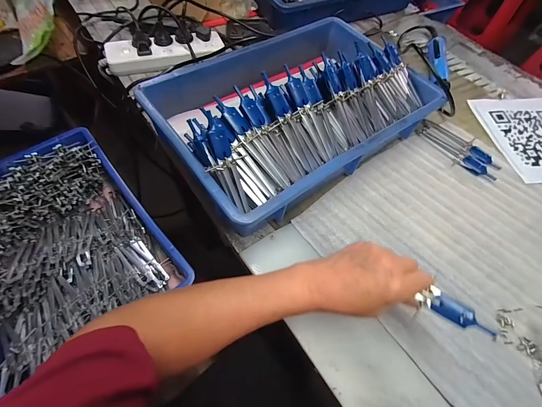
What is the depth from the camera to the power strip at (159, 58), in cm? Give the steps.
Opposite edges: (106, 60), (224, 45)
Actual span across the view ≈ 24.0 cm
Span in the image = √((224 - 106)² + (60 - 45)²) = 119 px
Focal length ≈ 280 px
Distance = focal length · actual span / span in the image = 280 · 24.0 / 119 = 56.5 cm
